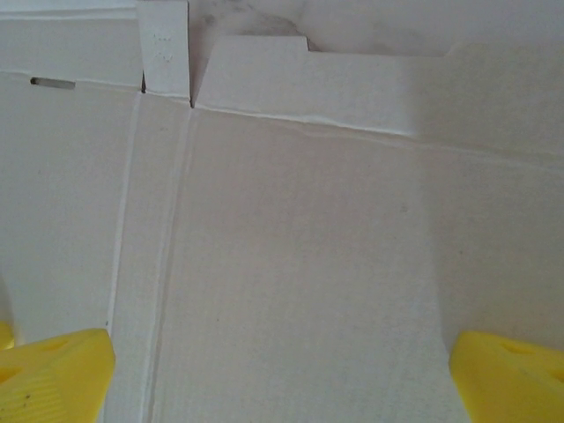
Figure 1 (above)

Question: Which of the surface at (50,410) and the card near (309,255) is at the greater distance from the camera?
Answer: the card near (309,255)

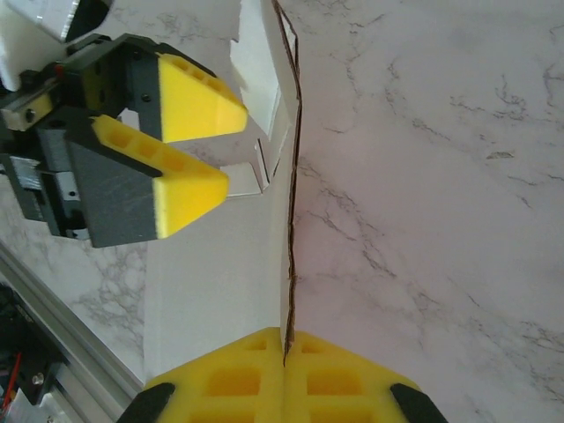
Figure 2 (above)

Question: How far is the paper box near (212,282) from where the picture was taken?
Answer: 12.7 inches

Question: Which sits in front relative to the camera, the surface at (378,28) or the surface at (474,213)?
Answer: the surface at (474,213)

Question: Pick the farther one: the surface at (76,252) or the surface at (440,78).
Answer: the surface at (76,252)

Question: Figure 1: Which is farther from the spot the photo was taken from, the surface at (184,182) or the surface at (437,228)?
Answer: the surface at (184,182)

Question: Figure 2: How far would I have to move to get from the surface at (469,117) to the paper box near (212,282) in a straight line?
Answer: 9.8 inches

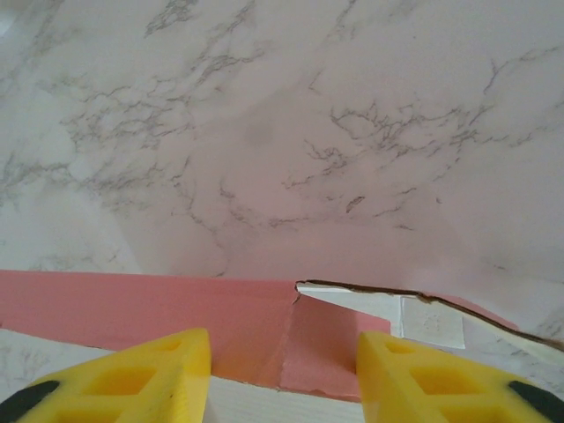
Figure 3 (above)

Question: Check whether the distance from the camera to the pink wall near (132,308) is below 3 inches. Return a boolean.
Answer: false

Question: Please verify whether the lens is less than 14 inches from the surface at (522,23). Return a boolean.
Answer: true

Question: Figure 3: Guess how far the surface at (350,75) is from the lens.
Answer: 8.8 inches

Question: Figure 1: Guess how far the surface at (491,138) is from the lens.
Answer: 3.4 inches

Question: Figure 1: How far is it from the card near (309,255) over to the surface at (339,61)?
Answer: 2.4 inches

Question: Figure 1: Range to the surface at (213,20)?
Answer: 4.9 inches

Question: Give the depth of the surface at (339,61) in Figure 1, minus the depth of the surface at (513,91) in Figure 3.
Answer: -3.0 inches

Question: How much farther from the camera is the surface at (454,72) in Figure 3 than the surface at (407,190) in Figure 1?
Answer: 3.8 inches

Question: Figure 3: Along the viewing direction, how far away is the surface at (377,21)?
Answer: 8.5 inches

